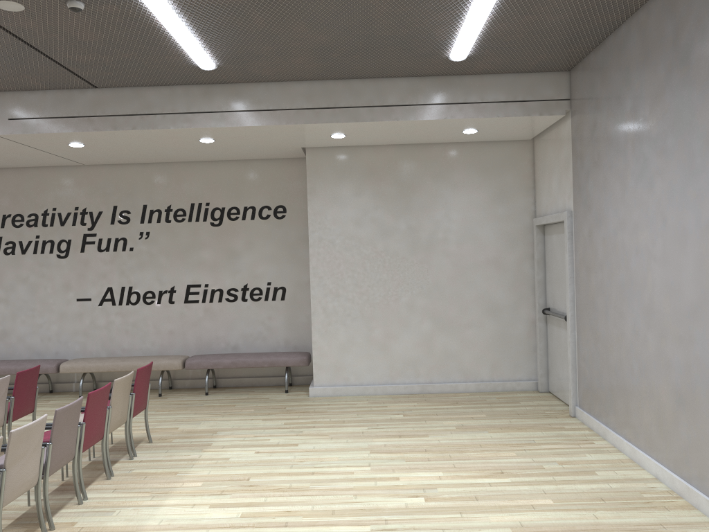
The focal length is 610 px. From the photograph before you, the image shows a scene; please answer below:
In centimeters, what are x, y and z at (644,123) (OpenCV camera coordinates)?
(248, -122, 526)

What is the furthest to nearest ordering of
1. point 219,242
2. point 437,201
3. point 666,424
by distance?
point 219,242 → point 437,201 → point 666,424

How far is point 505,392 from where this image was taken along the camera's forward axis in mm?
8543

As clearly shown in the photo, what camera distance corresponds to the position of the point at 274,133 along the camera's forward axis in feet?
24.8

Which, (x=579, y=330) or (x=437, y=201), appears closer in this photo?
(x=579, y=330)

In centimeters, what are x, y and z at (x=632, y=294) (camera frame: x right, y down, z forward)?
(253, 26, 559)

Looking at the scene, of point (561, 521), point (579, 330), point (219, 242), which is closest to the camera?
point (561, 521)

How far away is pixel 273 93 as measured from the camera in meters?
7.10

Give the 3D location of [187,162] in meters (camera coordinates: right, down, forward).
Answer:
(-2.58, -1.61, 9.51)

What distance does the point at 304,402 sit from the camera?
8.34m

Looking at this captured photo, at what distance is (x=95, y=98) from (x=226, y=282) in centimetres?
342

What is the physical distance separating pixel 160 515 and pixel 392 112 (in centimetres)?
479

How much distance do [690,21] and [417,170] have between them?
14.6ft

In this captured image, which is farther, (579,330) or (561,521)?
(579,330)

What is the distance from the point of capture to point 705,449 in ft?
14.7

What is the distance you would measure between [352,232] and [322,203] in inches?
23.4

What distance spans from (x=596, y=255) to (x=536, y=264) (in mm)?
2013

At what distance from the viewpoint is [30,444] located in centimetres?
421

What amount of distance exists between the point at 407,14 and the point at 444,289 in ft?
14.1

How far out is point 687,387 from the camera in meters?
4.69

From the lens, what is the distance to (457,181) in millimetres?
8618

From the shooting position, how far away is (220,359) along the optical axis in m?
9.01

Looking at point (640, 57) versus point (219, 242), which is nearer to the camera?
point (640, 57)
